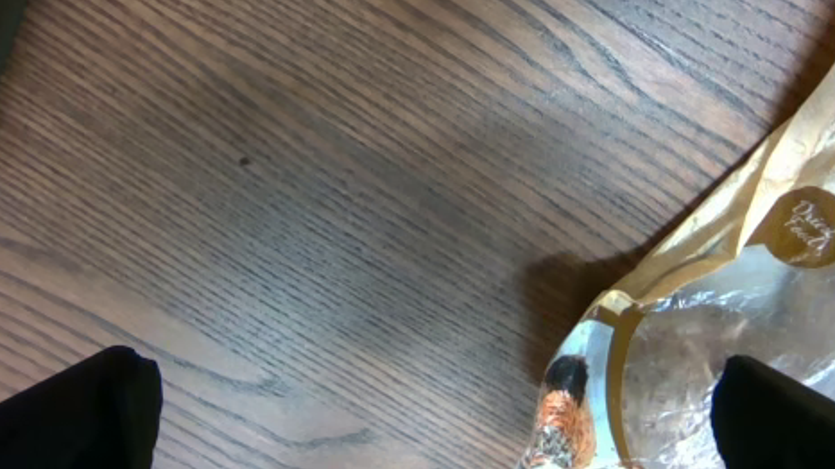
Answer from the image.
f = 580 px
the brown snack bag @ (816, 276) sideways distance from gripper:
Right: 10.8 centimeters.
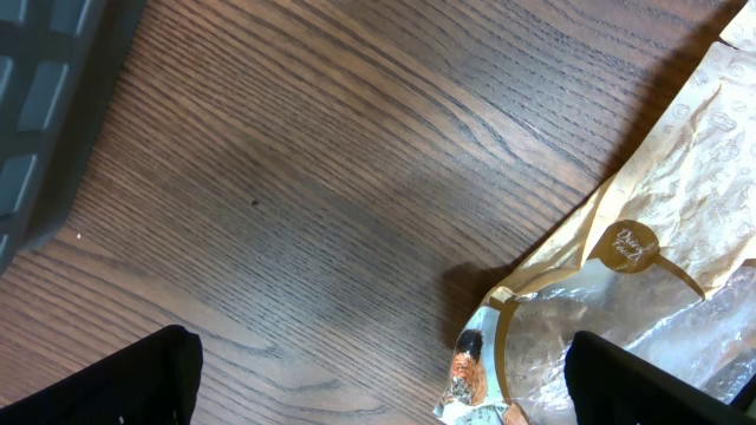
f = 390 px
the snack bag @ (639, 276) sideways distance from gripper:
Right: 10.9 centimeters.
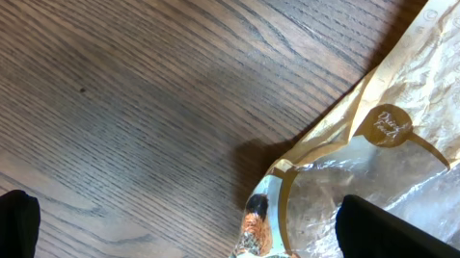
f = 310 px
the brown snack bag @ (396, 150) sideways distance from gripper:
Right: 10.9 centimeters.
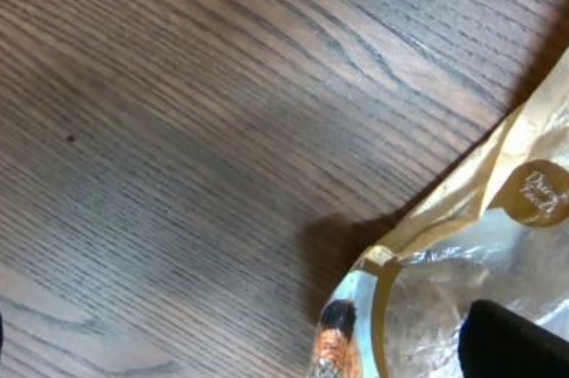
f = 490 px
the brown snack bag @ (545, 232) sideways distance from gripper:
Right: 10.8 centimeters.
